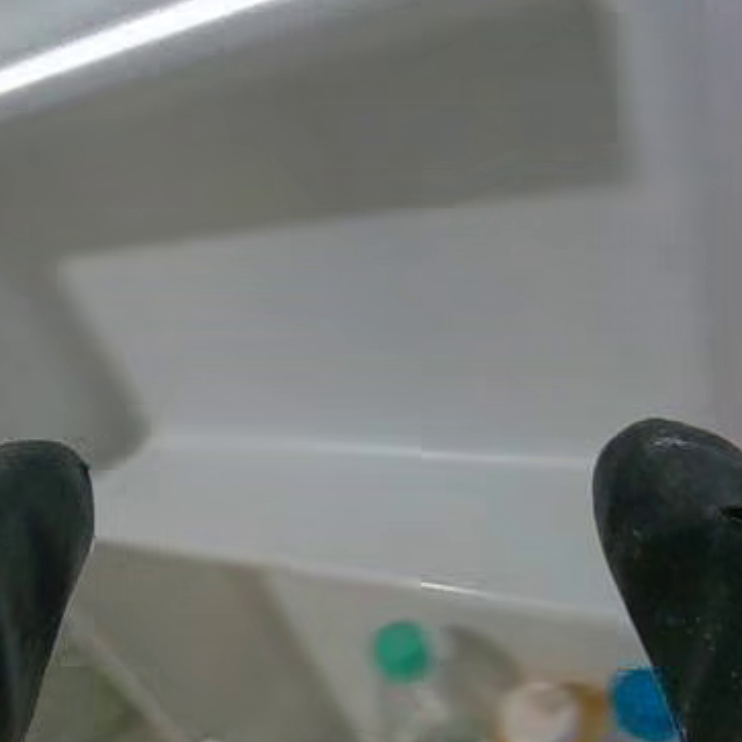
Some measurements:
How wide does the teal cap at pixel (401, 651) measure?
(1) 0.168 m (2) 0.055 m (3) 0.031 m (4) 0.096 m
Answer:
3
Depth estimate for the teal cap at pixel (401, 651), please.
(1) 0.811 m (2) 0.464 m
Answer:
2
